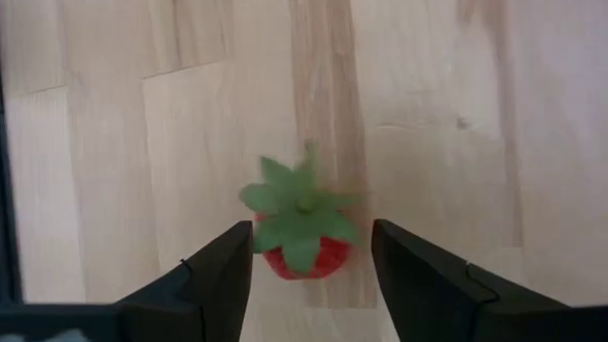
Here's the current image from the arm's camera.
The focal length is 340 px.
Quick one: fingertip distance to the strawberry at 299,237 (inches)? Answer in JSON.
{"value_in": 0.2}
